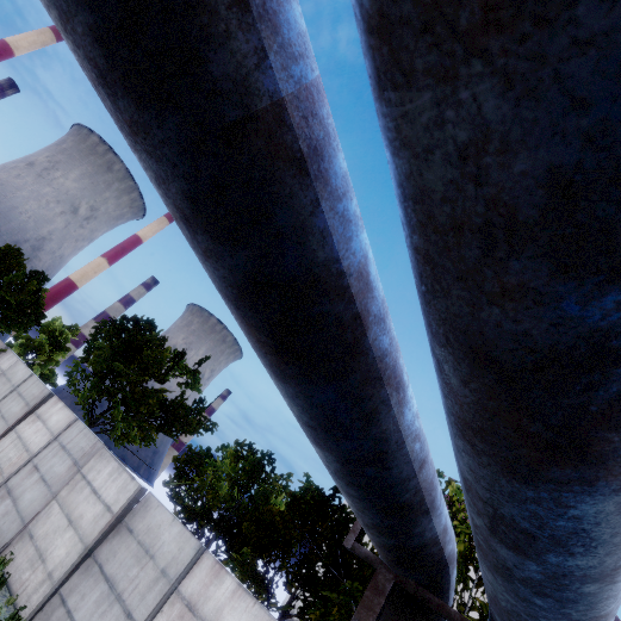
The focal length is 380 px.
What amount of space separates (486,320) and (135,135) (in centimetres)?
92

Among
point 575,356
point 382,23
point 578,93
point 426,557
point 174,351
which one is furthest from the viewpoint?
point 174,351

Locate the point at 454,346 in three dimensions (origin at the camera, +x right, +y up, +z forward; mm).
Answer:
(302, -74, 794)

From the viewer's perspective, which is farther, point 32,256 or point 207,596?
point 32,256

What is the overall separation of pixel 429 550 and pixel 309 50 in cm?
269

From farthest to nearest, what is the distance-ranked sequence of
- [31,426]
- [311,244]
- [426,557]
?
1. [31,426]
2. [426,557]
3. [311,244]

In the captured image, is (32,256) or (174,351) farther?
(32,256)

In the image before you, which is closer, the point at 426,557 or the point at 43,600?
the point at 426,557

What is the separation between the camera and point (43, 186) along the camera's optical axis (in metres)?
78.4

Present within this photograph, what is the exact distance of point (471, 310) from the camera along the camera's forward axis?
0.68 metres

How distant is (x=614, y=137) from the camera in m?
0.41

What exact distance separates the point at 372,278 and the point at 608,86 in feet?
3.19

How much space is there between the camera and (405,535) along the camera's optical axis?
221 cm

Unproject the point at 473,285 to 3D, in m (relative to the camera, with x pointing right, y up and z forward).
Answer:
(0.28, 0.04, 0.64)

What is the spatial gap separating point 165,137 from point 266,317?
58cm

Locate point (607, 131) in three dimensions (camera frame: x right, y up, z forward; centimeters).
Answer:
(32, 19, 41)

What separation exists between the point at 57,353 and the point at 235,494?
1415cm

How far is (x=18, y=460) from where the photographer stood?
46.1ft

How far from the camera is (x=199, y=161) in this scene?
3.07 feet

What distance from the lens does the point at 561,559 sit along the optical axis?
1119mm

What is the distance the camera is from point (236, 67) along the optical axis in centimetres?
84

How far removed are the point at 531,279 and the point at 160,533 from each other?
38.2 feet

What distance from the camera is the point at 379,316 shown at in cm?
141
